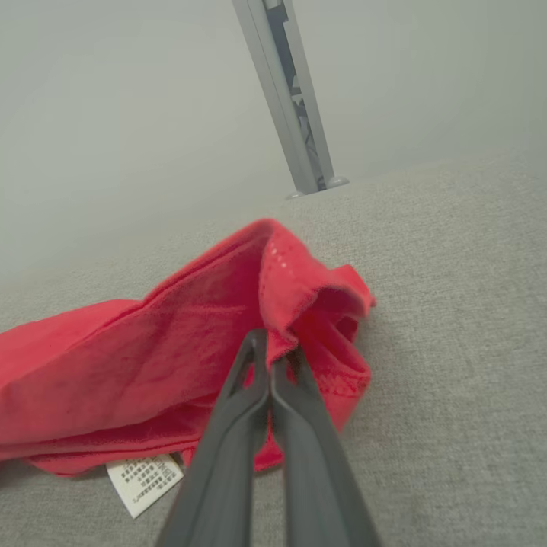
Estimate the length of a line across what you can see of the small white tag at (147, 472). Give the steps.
Physical size ≈ 2.7 cm
Edges: (117, 493), (171, 457)
Size in the image = √((171 - 117)² + (493 - 457)²) = 65 px
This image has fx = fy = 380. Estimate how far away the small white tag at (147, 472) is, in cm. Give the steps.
Distance = focal length × physical size / size in the image = 380 × 2.7 / 65 = 15.8 cm
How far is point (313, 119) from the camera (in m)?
0.57
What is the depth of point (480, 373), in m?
0.14
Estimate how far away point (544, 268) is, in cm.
17.3
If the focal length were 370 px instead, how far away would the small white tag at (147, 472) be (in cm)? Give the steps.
Distance = focal length × physical size / size in the image = 370 × 2.7 / 65 = 15.4 cm
